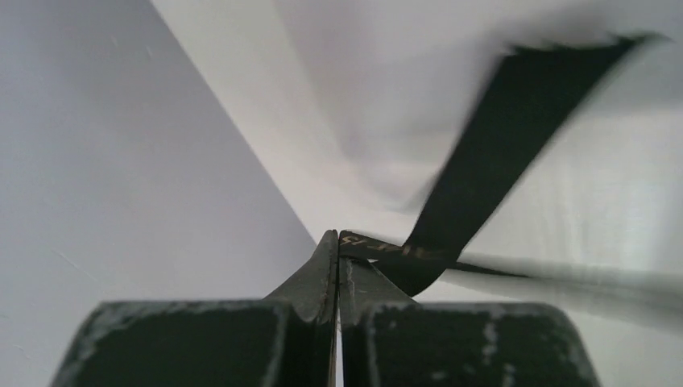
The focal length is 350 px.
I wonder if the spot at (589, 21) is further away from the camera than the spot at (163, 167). Nope
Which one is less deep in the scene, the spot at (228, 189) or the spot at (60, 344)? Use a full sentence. Depth-wise, of the spot at (228, 189) and the spot at (60, 344), the nearer is the spot at (60, 344).
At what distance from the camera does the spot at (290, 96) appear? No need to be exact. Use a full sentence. In camera coordinates, the spot at (290, 96) has a depth of 159 mm.
